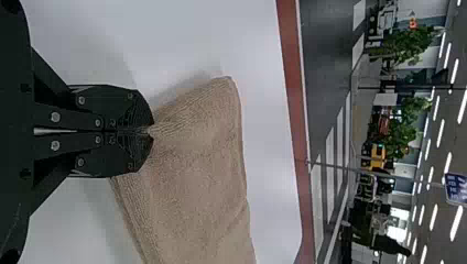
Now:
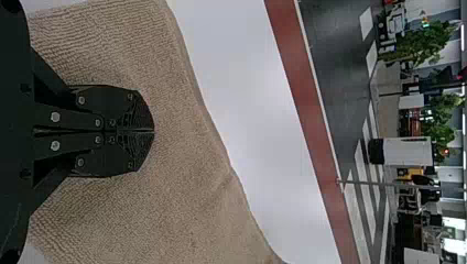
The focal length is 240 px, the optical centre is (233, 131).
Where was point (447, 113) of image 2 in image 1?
[414, 115]
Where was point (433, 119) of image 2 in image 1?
[401, 118]
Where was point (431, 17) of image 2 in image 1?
[419, 19]
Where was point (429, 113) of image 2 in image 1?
[398, 113]
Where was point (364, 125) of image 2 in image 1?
[339, 115]
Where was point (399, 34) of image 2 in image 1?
[387, 31]
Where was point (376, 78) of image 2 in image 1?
[358, 71]
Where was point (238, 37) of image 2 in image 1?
out of view
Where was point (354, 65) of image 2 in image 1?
[340, 54]
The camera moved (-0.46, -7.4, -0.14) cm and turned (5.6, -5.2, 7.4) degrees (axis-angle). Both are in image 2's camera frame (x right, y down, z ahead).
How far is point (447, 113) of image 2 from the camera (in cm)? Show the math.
In image 1: (414, 115)
Lens distortion: small
Corrected for the turn = (414, 115) rotated by (-5.6, 5.2, -7.4) degrees = (447, 112)
Parallax in y = 112 - 113 = -1 px, too small to triangulate
Estimated depth ≈ 1043.8 cm
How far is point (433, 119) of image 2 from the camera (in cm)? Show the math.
In image 1: (401, 118)
Lens distortion: small
Corrected for the turn = (401, 118) rotated by (-5.6, 5.2, -7.4) degrees = (433, 117)
Parallax in y = 117 - 119 = -2 px, too small to triangulate
Estimated depth ≈ 1047.0 cm
